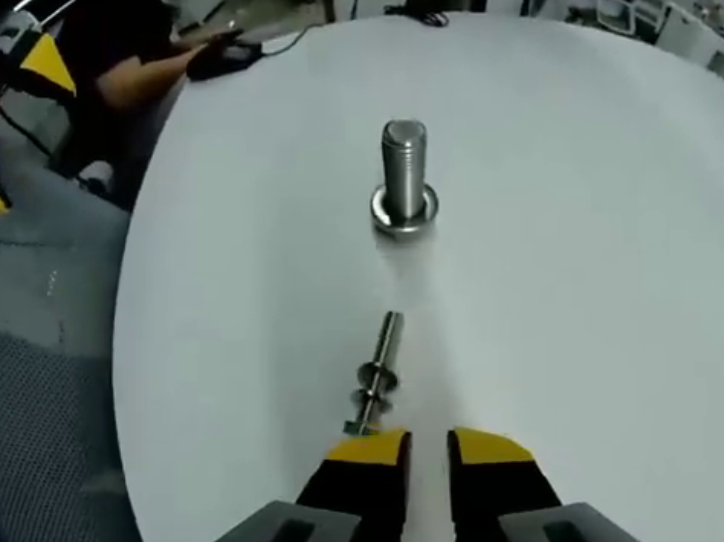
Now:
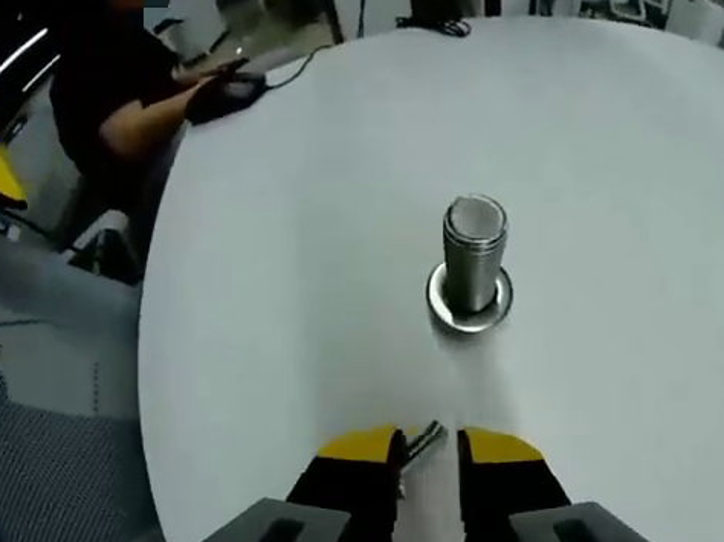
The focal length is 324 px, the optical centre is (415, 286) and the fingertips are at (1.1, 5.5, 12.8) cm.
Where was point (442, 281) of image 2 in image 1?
[382, 197]
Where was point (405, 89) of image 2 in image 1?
[382, 66]
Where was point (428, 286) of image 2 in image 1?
[373, 198]
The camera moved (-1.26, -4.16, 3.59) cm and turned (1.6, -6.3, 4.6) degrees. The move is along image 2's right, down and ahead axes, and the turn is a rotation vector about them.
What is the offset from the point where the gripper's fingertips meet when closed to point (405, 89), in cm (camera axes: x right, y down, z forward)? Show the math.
Match in image 1: (382, 66)
Lens distortion: too large to triangulate
Depth ≈ 23.3 cm
Right of the camera ≈ -0.9 cm
Down from the camera ≈ -16.4 cm
Offset = (right, down, depth) − fingertips = (-0.9, -16.4, 23.3) − (1.1, 5.5, 12.8) = (-2.0, -21.9, 10.5) cm
Would closing now pinch that exact spot? no
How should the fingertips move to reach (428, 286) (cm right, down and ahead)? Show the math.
Match in image 1: (373, 198)
Lens distortion: small
With the camera's turn undone = (373, 198) rotated by (-1.6, 6.3, -4.6) degrees = (403, 211)
Shift in y = 211 − 286 = -75 px
Pixels from centre = 211 − 286 = -75 px
Depth = (focal length × move down − pixels from centre × move ahead) ÷ shift = (324 × (-4.16) − (-75) × 3.59) ÷ (-75) = (-1347.84 − (-269.25)) ÷ (-75) = -1078.59 ÷ (-75) = 14.4 cm
Right of the camera = (x − centre x) × depth ÷ focal length = (428 − 415) × 14.4 ÷ 324 = 0.6 cm
Down from the camera = (y − centre y) × depth ÷ focal length = (286 − 286) × 14.4 ÷ 324 = 0.0 cm
Offset = (right, down, depth) − fingertips = (0.6, 0.0, 14.4) − (1.1, 5.5, 12.8) = (-0.5, -5.5, 1.6) cm
Would closing now pinch that exact spot? no
